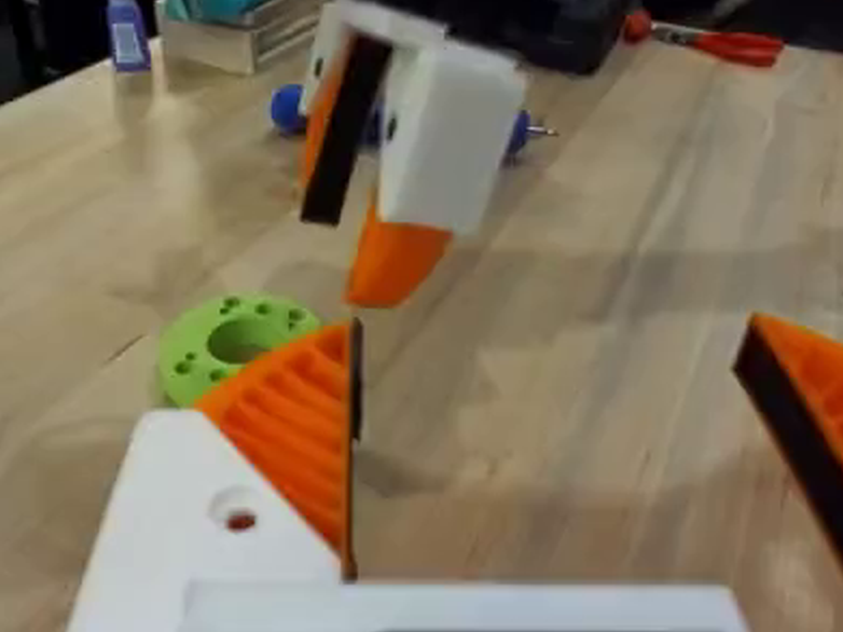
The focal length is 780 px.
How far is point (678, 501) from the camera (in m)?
0.37
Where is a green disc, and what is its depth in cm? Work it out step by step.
Pixel: (238, 324)
Edge pixels: (161, 374), (285, 300)
Size in pixels = √((285 - 161)² + (374 - 300)²) = 144 px
Actual size ≈ 8.1 cm
Depth = focal length · actual size / size in pixels = 780 · 8.1 / 144 = 43.9 cm
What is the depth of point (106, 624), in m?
0.10
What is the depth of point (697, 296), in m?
0.49
